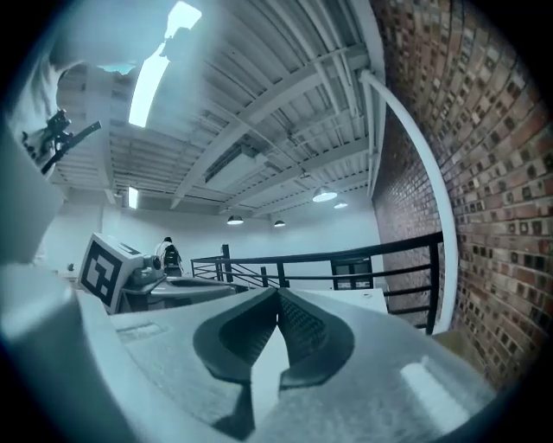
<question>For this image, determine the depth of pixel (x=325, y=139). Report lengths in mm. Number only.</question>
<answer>2358</answer>
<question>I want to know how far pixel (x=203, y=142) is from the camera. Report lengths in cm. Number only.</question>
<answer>192.7</answer>
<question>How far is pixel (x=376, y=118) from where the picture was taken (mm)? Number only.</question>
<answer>1366</answer>
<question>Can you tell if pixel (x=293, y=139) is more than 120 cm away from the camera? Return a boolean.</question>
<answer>true</answer>
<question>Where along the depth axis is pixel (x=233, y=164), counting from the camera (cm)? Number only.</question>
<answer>228.9</answer>
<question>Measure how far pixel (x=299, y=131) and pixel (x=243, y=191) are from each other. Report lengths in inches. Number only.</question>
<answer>113.6</answer>
